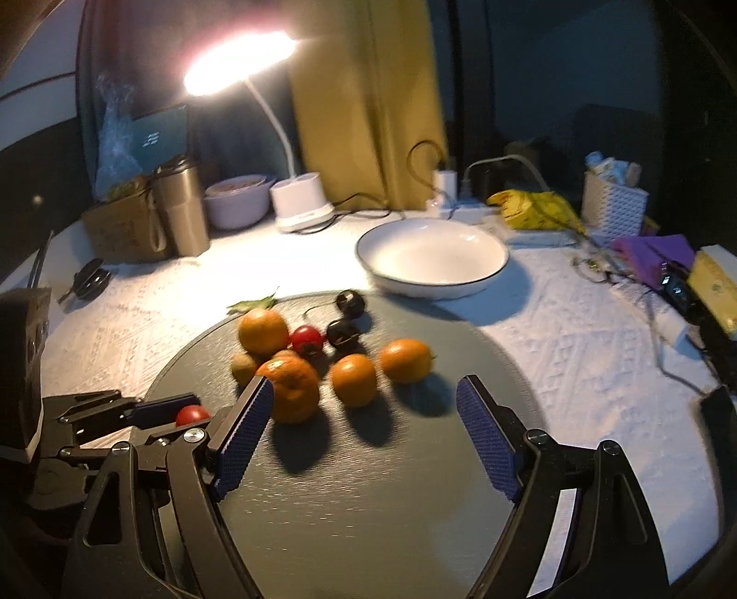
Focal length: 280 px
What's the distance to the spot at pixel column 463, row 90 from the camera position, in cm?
39.3 cm

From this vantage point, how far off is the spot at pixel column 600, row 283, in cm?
27.1 cm

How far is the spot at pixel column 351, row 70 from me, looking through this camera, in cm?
33.3 cm

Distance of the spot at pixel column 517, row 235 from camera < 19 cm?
nope

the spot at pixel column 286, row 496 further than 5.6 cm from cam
yep

